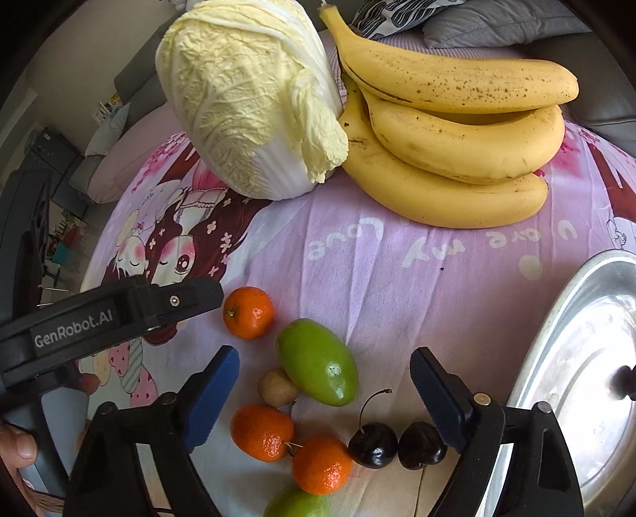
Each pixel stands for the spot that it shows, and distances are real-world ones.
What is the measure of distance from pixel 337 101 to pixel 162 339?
255mm

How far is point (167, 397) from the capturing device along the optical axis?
0.07 m

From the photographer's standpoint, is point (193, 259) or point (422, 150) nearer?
point (422, 150)

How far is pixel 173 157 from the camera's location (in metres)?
0.34

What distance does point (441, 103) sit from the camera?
97 millimetres

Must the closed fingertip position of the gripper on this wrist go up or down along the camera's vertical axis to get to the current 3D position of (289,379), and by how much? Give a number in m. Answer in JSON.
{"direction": "down", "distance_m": 0.023}

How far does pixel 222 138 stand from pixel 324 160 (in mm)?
62

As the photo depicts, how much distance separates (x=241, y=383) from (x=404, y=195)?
0.17 meters

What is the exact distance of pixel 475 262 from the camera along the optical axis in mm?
136

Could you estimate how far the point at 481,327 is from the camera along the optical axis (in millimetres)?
122

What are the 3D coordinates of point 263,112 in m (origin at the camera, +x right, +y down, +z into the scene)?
(-0.030, -0.086, 0.100)

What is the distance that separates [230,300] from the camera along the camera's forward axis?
15.8cm

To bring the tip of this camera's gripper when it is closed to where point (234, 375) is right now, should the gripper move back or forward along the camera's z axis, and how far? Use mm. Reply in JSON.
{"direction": "back", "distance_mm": 30}

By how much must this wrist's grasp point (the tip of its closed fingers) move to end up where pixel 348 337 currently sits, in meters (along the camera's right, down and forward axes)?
(0.015, -0.001, 0.019)

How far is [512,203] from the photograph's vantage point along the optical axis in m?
0.12

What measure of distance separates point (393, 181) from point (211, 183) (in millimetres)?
221

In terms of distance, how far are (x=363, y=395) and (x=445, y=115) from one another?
0.585ft

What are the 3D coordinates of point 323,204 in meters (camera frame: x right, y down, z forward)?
(0.001, -0.060, 0.186)

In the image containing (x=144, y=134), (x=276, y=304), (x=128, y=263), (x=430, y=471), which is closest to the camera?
(x=430, y=471)

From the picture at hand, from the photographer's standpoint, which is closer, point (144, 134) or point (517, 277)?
point (517, 277)

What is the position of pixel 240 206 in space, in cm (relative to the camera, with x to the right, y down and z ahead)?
(-8.0, -7.2, 22.0)

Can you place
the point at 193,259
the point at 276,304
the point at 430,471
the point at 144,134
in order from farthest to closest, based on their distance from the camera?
the point at 144,134 → the point at 193,259 → the point at 276,304 → the point at 430,471

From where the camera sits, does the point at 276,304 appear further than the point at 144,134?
No

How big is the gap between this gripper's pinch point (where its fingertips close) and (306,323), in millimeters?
20

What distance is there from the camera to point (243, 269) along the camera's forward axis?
0.19 metres

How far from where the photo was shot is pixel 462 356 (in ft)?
0.39

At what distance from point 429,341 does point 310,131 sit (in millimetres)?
129
